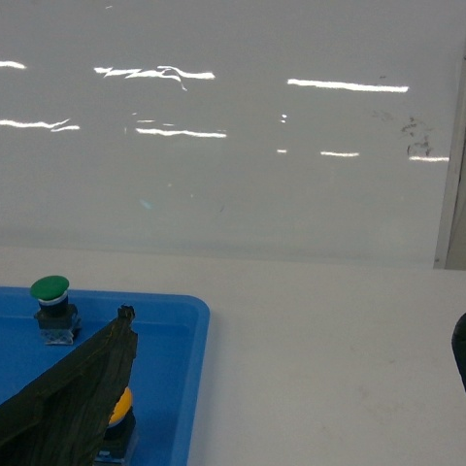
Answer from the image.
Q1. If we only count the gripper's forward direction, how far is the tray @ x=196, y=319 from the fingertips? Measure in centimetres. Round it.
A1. 27 cm

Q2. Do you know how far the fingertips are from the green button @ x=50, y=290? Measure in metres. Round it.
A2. 0.37 m

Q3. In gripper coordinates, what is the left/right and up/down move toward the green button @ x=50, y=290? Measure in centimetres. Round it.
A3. 23 cm left; 17 cm down

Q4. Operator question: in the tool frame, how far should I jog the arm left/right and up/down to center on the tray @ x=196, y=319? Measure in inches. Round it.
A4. 3 in left; 9 in down

